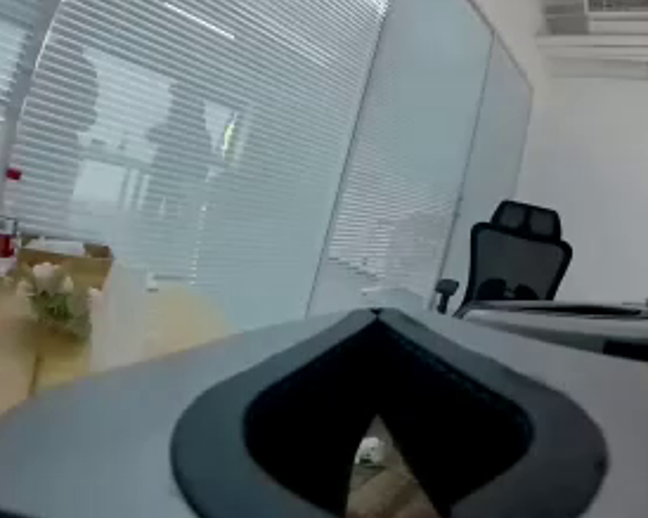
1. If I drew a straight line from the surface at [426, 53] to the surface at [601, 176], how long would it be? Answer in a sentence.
That's roughly 2.03 metres.
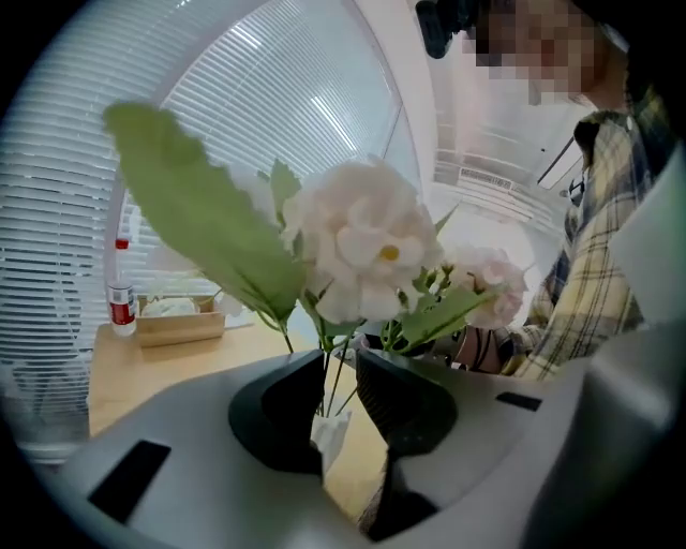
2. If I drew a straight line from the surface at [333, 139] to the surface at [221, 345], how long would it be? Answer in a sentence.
That's roughly 0.89 metres.
